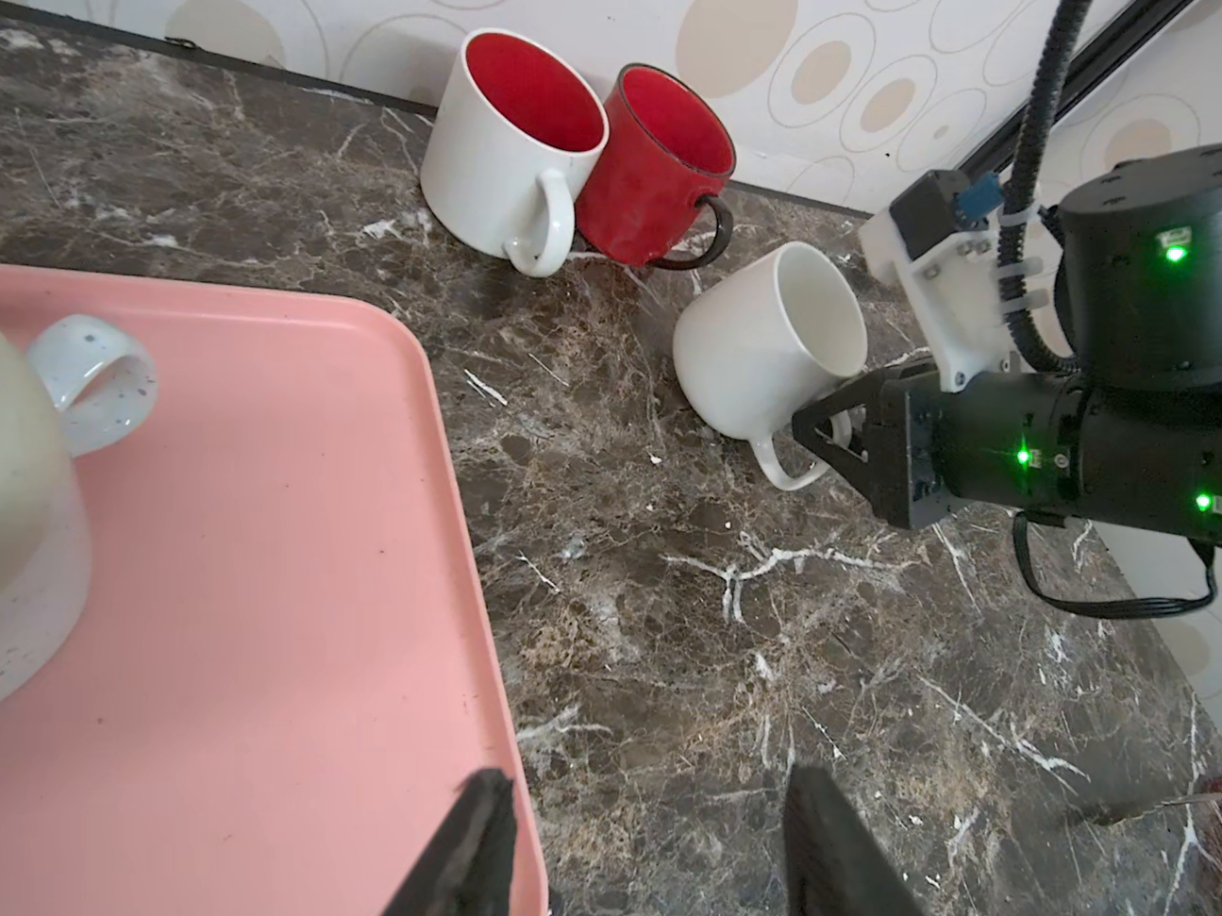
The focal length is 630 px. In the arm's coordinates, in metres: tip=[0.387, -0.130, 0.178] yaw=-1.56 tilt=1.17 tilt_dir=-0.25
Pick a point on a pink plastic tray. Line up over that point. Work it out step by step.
Pink plastic tray: at (241, 665)
Going straight down, the gripper lands at: (387, 887)
Offset right in the picture ≈ -0.062 m
Offset up in the picture ≈ 0.058 m
Picture right, in the arm's axes = (cos(yaw), sin(yaw)) = (cos(-1.56), sin(-1.56)) = (0.011, -1.000)
Picture up, in the arm's axes = (-sin(yaw), cos(yaw)) = (1.000, 0.011)
Move = offset right × picture right + offset up × picture up = -0.062 × (0.011, -1.000) + 0.058 × (1.000, 0.011) = (0.057, 0.063) m
Target = tip + move = (0.387, -0.130) + (0.057, 0.063) = (0.444, -0.067) m
Distance to move = √(0.057² + 0.063²) = 0.085 m
Lined up before the move (within 0.02 m)? 0.085 ≥ 0.02, so no
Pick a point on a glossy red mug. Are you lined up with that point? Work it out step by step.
Glossy red mug: at (652, 163)
Going straight down, the gripper lands at: (387, 887)
Offset right in the picture ≈ 0.058 m
Offset up in the picture ≈ 0.330 m
Picture right, in the arm's axes = (cos(yaw), sin(yaw)) = (cos(-1.56), sin(-1.56)) = (0.011, -1.000)
Picture up, in the arm's axes = (-sin(yaw), cos(yaw)) = (1.000, 0.011)
Move = offset right × picture right + offset up × picture up = 0.058 × (0.011, -1.000) + 0.330 × (1.000, 0.011) = (0.331, -0.054) m
Target = tip + move = (0.387, -0.130) + (0.331, -0.054) = (0.718, -0.184) m
Distance to move = √(0.331² + (-0.054)²) = 0.335 m
Lined up (within 0.02 m)? 0.335 ≥ 0.02, so no
